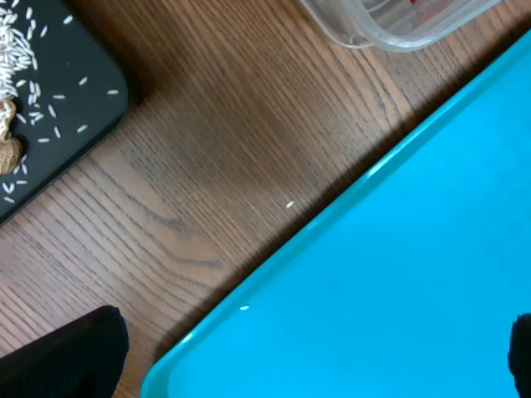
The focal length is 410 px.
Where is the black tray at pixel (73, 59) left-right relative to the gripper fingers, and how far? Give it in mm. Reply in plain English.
Close to 139 millimeters left.
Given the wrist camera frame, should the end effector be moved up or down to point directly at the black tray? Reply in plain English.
Needs to go up.
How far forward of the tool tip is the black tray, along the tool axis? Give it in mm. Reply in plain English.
Approximately 164 millimeters.
